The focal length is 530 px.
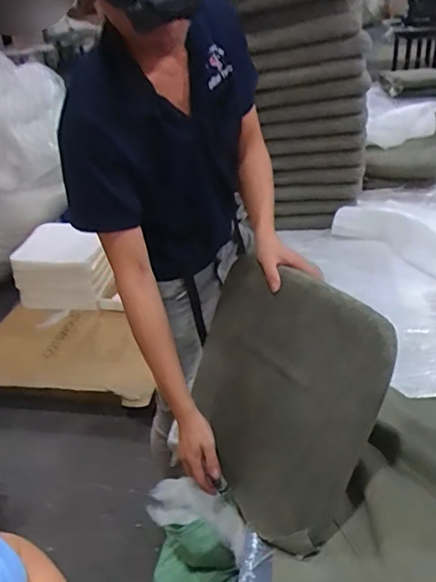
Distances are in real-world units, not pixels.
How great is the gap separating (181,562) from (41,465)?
2.791ft

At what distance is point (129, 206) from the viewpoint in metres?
1.06

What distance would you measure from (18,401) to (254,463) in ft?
4.81

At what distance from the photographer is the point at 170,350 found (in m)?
1.07

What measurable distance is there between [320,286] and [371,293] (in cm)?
82.8

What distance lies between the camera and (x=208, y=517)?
3.662 ft

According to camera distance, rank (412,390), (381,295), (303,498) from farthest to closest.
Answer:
(381,295) → (412,390) → (303,498)

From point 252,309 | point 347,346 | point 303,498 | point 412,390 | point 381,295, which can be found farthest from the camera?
point 381,295

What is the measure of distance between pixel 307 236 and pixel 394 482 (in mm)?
1301

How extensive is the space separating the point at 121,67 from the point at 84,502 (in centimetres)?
142.8

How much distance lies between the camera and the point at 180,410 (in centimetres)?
105.9

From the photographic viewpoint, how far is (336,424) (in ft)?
2.84

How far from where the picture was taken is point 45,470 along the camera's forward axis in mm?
1850

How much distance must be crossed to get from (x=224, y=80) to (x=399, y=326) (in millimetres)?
839

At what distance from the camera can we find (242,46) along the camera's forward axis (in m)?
1.10

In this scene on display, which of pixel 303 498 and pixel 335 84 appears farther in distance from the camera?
pixel 335 84

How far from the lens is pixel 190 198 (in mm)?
1138

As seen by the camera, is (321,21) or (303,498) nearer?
(303,498)

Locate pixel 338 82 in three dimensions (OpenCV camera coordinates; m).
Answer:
(0.398, -0.688, 1.771)

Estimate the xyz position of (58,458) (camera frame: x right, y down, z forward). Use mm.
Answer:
(-579, 608, 1911)

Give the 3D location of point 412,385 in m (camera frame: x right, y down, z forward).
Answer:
(0.461, 0.225, 1.253)

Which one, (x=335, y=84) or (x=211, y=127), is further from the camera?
(x=335, y=84)

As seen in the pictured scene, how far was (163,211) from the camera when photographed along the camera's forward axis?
110.8 centimetres
